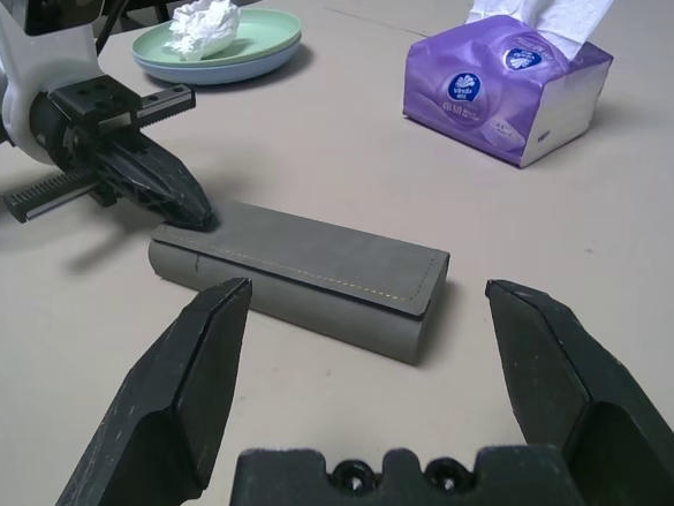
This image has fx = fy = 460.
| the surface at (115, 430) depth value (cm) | 7.1 |
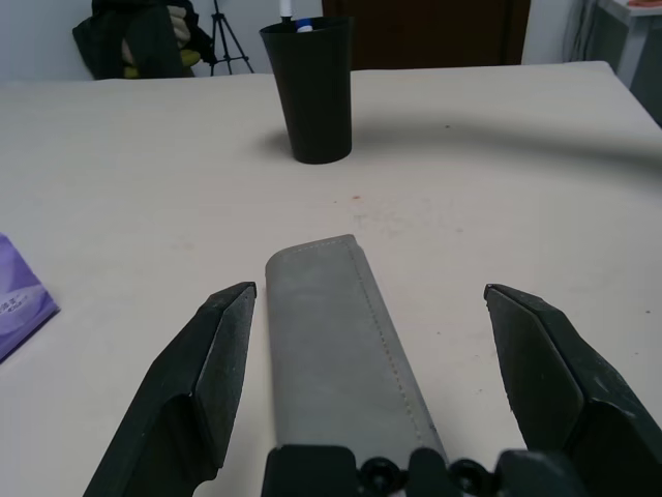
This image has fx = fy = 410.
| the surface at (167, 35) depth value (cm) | 151.2 |
